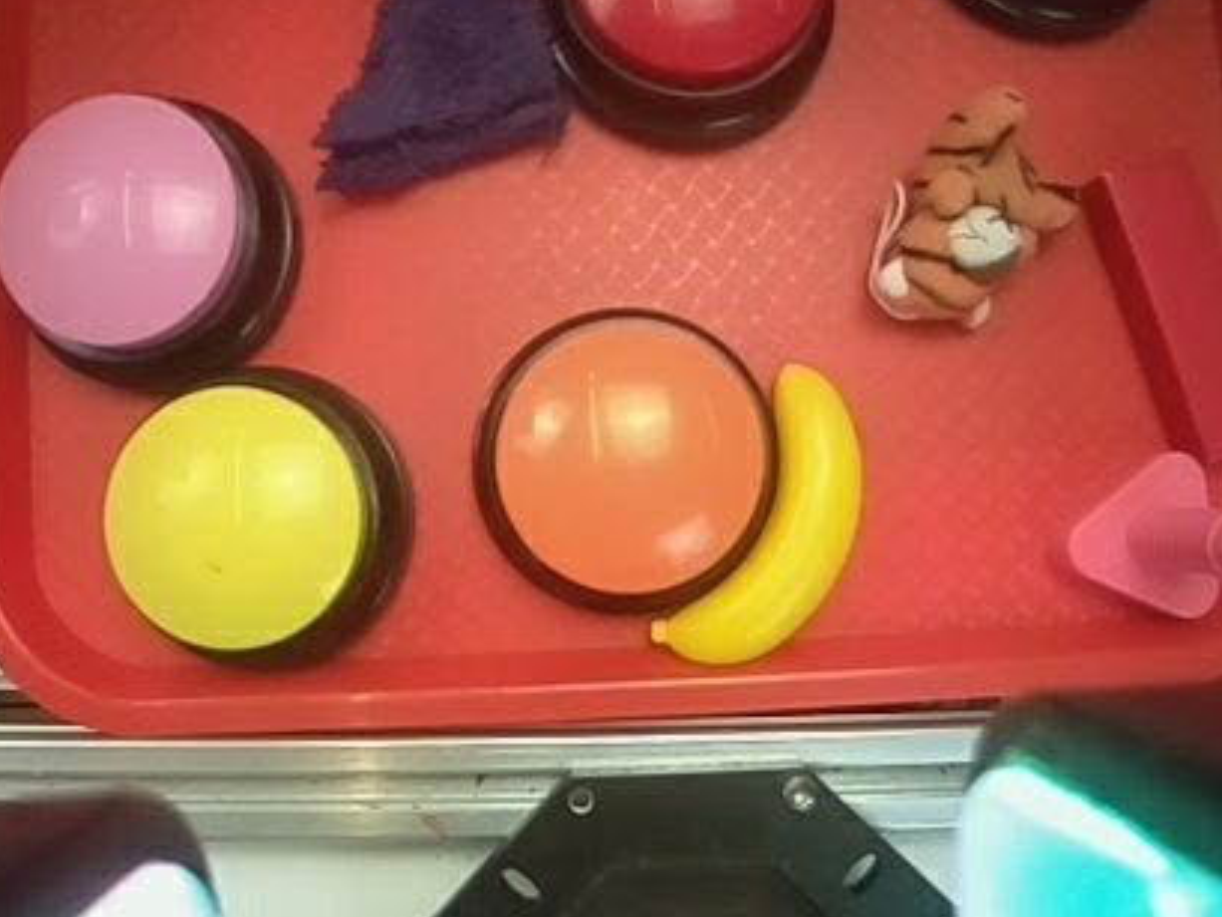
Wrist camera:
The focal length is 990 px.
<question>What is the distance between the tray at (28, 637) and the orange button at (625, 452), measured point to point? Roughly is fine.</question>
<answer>19 centimeters</answer>
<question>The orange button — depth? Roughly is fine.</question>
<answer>26 centimeters</answer>
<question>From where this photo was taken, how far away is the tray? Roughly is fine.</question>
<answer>29 centimeters</answer>
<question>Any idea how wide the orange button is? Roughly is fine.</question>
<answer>8 centimeters</answer>
